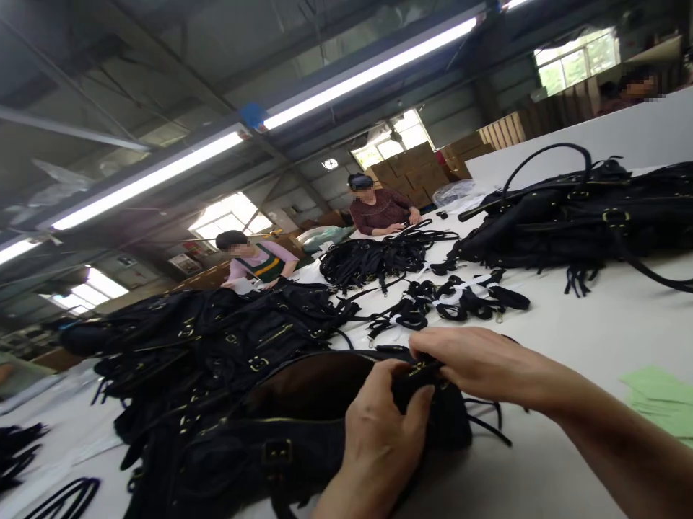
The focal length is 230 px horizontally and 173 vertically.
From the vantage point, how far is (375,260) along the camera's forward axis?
103.2 centimetres

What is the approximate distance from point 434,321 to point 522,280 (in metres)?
0.26

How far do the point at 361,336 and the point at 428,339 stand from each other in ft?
1.48

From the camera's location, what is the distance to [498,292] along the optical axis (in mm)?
503

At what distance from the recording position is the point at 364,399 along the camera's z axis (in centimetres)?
22.4

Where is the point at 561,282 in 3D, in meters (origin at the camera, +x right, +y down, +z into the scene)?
(0.493, 0.070, 0.475)

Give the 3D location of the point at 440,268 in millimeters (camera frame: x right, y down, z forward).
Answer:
(335, 43, 773)

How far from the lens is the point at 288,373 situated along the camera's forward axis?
331 mm

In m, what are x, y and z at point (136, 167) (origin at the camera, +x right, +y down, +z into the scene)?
(-1.035, -0.605, 1.230)

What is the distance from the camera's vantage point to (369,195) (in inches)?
65.50

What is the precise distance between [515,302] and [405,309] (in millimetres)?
269

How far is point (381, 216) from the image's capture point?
1.77 m

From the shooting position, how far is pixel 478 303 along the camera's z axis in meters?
0.51

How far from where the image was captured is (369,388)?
9.09 inches

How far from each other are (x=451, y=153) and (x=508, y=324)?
206.71 inches

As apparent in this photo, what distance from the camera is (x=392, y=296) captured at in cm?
79.2
